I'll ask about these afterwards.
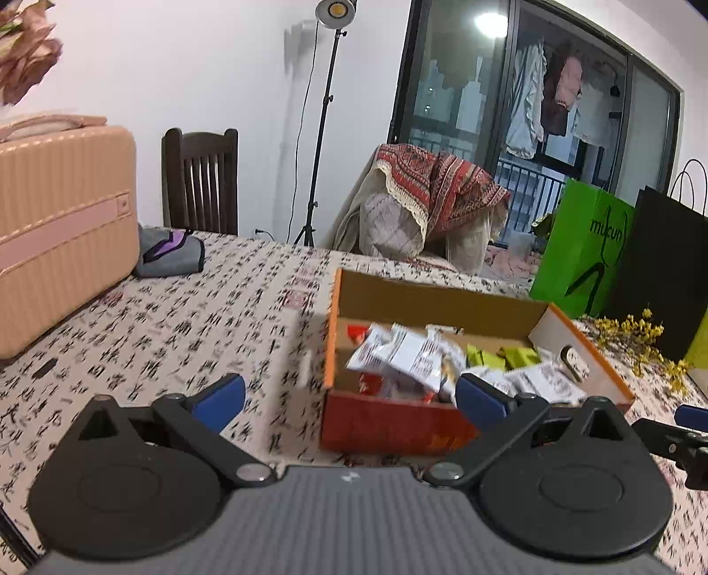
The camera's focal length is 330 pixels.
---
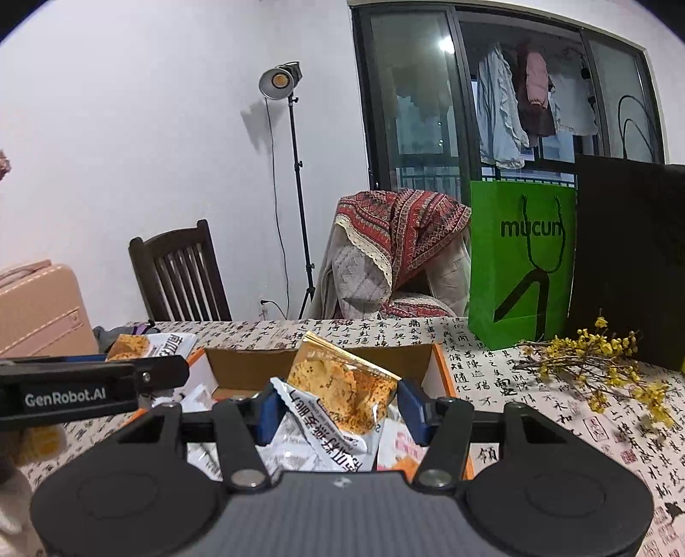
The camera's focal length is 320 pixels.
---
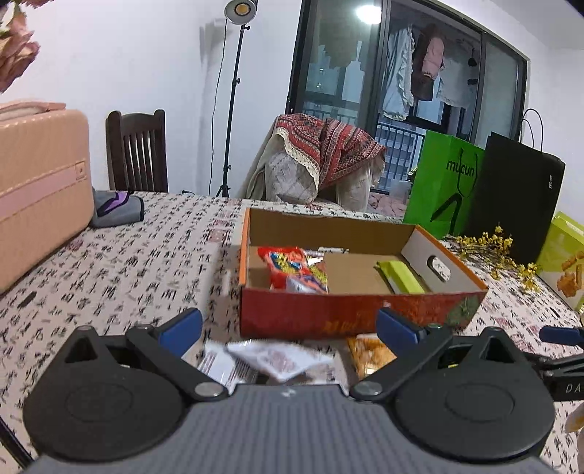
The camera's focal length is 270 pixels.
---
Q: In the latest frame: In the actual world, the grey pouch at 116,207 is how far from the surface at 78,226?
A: 12.6 centimeters.
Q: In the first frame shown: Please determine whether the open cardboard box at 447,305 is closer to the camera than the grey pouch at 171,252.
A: Yep.
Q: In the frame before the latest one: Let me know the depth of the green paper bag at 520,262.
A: 43.5 centimeters.
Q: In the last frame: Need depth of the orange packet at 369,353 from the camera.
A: 25.3 centimeters.
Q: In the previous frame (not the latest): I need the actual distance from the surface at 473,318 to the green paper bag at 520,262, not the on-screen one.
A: 14.7 centimeters.
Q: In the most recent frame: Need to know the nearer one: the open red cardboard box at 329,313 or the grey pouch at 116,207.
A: The open red cardboard box.
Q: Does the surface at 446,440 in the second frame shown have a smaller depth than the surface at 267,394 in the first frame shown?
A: Yep.
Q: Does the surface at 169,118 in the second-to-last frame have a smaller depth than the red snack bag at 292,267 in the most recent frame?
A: Nope.
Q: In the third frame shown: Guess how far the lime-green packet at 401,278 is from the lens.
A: 39.8 centimeters.
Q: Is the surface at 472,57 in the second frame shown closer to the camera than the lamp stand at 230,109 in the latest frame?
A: Nope.
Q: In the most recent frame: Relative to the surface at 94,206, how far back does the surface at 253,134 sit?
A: 128.2 centimeters.
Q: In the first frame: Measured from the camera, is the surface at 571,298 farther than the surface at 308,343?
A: Yep.
